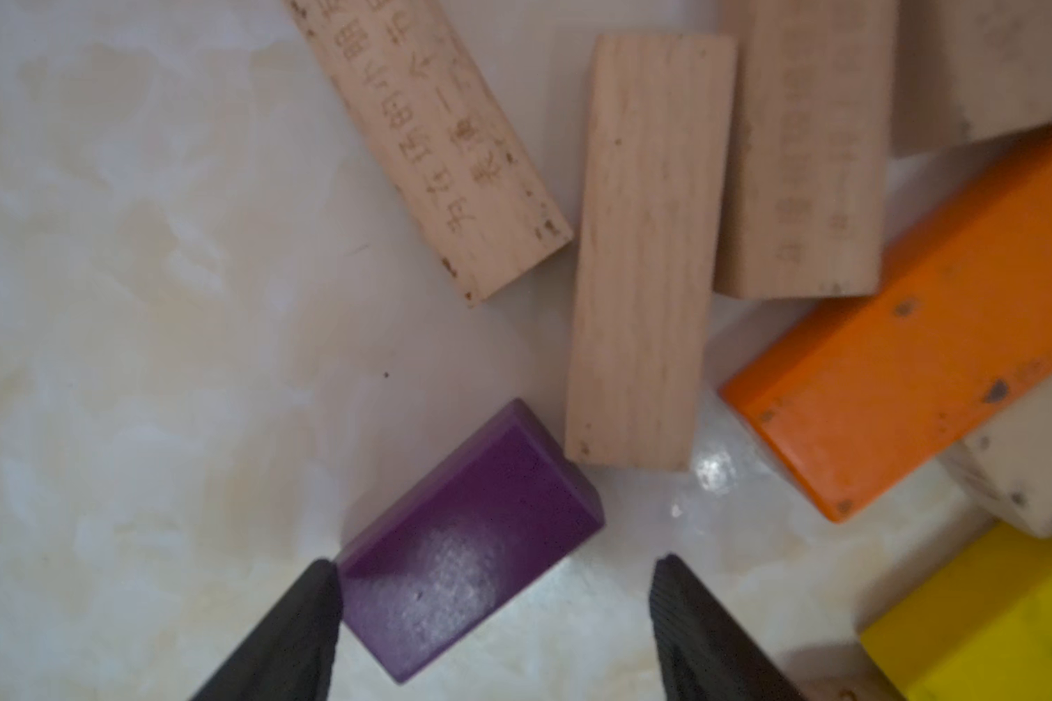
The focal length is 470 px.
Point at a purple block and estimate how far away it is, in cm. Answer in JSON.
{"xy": [500, 511], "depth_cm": 9.7}
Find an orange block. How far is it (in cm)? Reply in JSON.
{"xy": [1030, 263], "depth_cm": 8.1}
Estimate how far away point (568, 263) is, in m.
0.10
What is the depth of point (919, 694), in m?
0.09
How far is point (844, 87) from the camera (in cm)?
8.1
